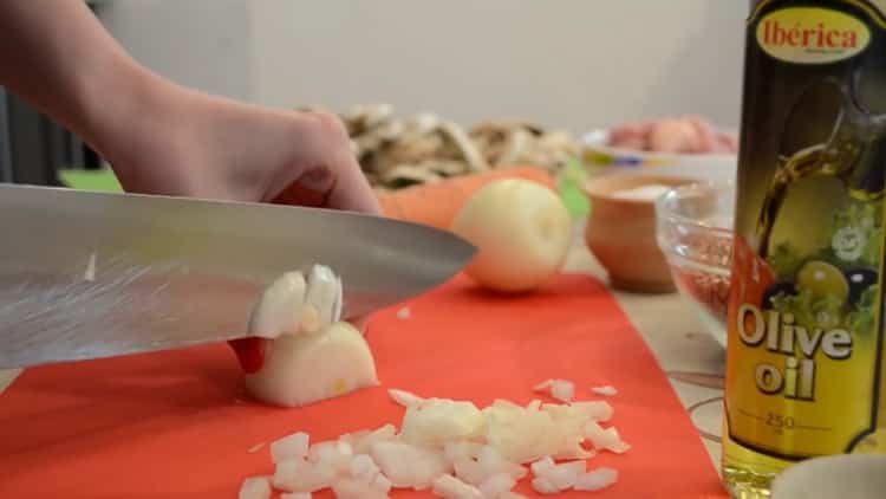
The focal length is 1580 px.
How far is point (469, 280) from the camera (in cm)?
95.8
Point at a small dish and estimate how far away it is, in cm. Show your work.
Pixel: (699, 248)
Opposite edges: (690, 185), (722, 345)
Span in pixels = √((722 - 690)² + (345 - 185)²) = 163 px
Actual span ≈ 8.2 cm
Depth = focal length × actual span / span in pixels = 1580 × 8.2 / 163 = 79.5 cm
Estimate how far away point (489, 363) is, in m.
0.795
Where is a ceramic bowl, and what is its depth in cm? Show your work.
Pixel: (627, 233)
Opposite edges: (616, 174), (640, 291)
Span in pixels = √((640 - 616)² + (291 - 174)²) = 119 px
Actual span ≈ 7.0 cm
Depth = focal length × actual span / span in pixels = 1580 × 7.0 / 119 = 92.9 cm
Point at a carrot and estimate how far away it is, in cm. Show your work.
Pixel: (449, 195)
Opposite edges: (384, 213), (546, 172)
Span in pixels = √((546 - 384)² + (213 - 172)²) = 167 px
Actual span ≈ 10.8 cm
Depth = focal length × actual span / span in pixels = 1580 × 10.8 / 167 = 102.2 cm
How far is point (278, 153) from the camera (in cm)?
80.2
